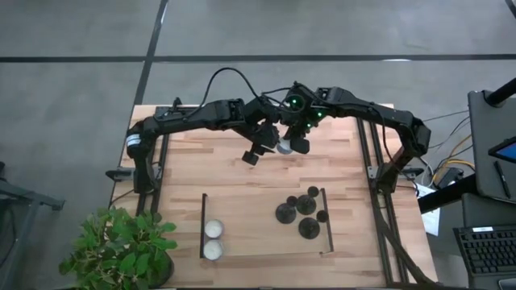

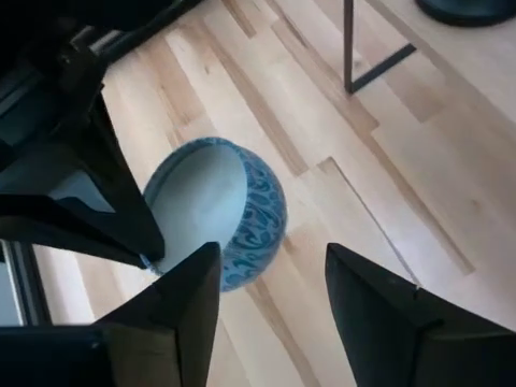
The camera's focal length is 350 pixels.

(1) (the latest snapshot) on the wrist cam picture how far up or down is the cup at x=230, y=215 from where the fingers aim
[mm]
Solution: 4 up
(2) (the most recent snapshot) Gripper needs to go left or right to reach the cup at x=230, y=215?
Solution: left
